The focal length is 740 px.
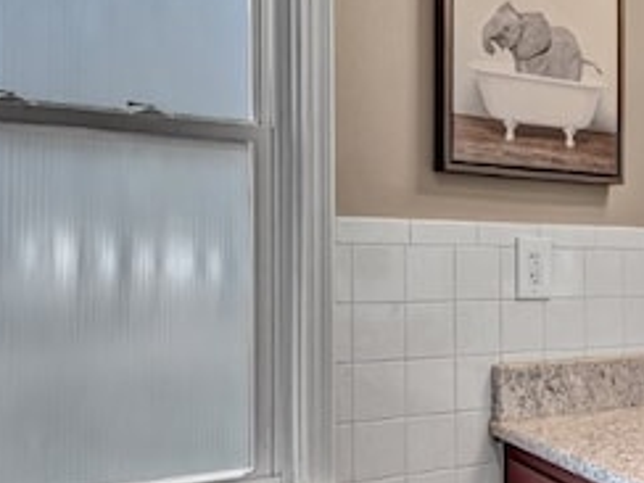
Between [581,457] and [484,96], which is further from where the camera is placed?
[484,96]

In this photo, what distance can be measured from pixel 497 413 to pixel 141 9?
3.53 ft

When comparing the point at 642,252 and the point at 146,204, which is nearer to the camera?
the point at 146,204

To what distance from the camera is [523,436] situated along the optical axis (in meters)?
1.47

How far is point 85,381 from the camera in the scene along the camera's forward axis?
4.46ft

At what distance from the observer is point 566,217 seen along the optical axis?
166 cm

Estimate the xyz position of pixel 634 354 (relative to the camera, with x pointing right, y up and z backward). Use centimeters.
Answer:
(75, -27, -171)

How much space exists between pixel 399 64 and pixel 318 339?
0.58 meters

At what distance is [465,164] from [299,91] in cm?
38

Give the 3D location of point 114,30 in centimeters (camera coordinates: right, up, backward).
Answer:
(-37, 38, -139)

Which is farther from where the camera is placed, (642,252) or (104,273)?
(642,252)

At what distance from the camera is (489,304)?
158 cm

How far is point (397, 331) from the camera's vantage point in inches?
59.3

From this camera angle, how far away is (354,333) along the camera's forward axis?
1.47 meters

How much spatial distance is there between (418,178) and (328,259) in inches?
10.7

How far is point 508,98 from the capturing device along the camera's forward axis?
5.19 ft

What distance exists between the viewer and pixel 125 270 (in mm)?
1391

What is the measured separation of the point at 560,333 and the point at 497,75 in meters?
0.59

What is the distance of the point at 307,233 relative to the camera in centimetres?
143

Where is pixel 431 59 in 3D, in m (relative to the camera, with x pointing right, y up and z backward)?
(0.24, 0.38, -1.55)

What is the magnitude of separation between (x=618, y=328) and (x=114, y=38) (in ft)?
4.14
